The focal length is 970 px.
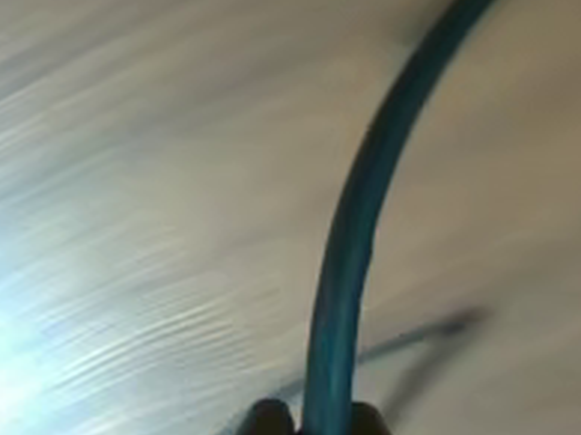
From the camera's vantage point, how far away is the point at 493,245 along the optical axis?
14.65 inches

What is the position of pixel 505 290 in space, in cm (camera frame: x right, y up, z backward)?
(8.2, -2.7, -37.3)

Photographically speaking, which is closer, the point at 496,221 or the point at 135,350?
the point at 496,221

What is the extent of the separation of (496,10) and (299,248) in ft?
0.40

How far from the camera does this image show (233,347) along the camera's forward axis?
1.307 feet

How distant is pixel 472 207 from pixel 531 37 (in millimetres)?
69

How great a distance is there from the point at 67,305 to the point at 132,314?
0.095ft

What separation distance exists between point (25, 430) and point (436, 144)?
20.9 cm

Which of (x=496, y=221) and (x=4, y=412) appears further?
(x=4, y=412)

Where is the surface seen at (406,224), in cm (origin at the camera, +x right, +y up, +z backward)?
(4.5, -0.2, -37.7)

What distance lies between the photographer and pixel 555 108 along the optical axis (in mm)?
361

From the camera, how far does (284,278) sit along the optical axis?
0.39 meters

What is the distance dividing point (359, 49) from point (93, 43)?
0.363ft

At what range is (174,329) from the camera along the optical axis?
15.86 inches

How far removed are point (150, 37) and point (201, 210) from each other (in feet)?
0.24

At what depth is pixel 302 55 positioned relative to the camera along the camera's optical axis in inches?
14.94

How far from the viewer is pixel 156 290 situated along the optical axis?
0.40m

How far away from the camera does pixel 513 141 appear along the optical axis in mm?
366

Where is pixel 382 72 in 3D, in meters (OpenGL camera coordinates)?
(0.036, 0.057, -0.374)

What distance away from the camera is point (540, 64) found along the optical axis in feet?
1.18
